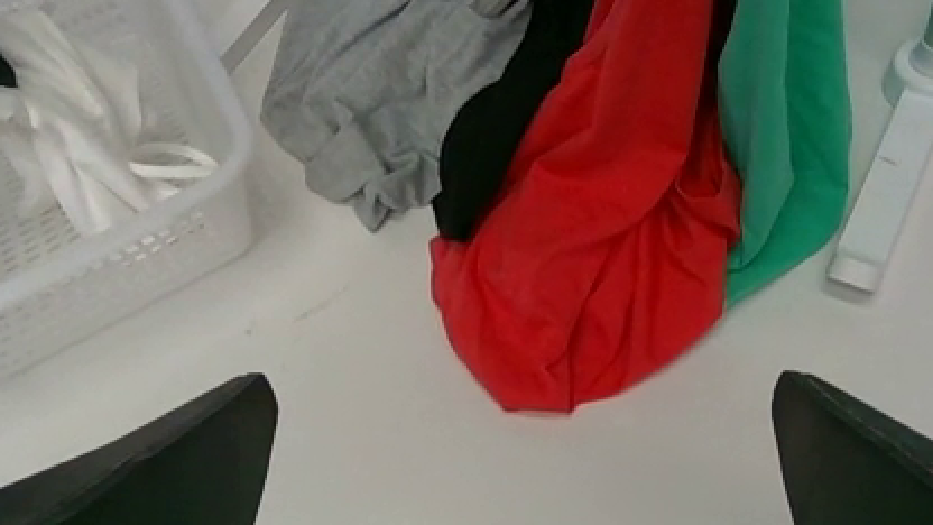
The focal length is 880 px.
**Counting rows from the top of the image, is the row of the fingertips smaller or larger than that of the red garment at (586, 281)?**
larger

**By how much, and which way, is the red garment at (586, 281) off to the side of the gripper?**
right 0.04 m

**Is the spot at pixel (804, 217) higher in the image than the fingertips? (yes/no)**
yes

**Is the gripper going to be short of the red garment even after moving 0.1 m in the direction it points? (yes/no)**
yes

